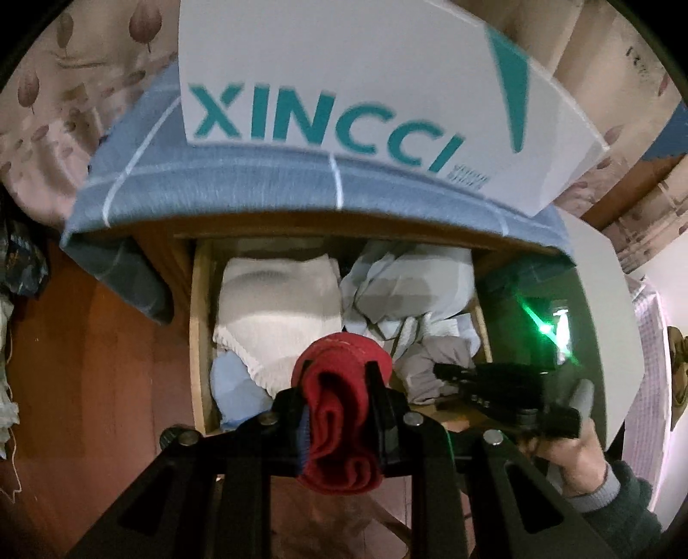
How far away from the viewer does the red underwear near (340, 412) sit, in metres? 0.097 metres
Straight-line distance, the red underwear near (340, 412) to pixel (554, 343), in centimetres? 17.4 centimetres
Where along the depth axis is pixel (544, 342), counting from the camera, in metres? 0.151 metres
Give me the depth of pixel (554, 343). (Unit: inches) 6.0 inches
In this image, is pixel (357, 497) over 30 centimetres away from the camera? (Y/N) Y
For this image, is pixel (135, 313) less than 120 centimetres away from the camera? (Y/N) Y
